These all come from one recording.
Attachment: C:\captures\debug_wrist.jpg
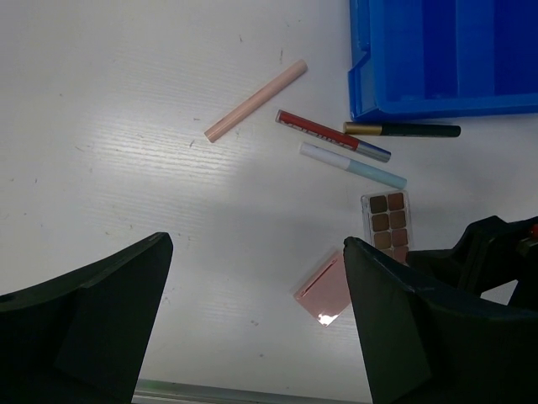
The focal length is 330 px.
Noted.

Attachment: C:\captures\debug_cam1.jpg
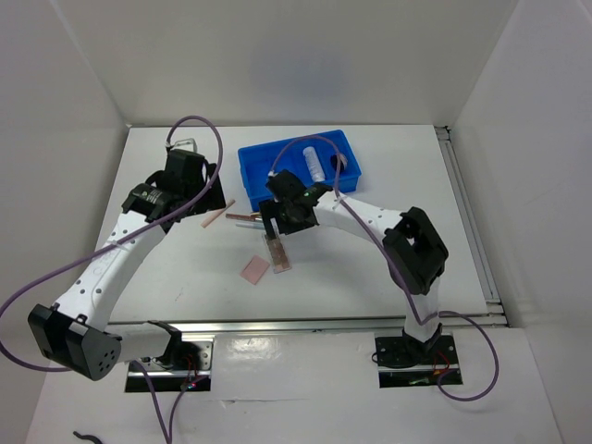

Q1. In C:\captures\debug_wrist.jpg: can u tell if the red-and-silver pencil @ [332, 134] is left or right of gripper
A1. right

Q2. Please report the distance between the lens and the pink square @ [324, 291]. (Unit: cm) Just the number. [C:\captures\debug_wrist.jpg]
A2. 37.1

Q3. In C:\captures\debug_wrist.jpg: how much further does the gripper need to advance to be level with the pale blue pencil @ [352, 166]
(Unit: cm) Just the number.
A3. 18.2

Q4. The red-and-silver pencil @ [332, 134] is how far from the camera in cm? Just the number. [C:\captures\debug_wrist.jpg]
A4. 35.2

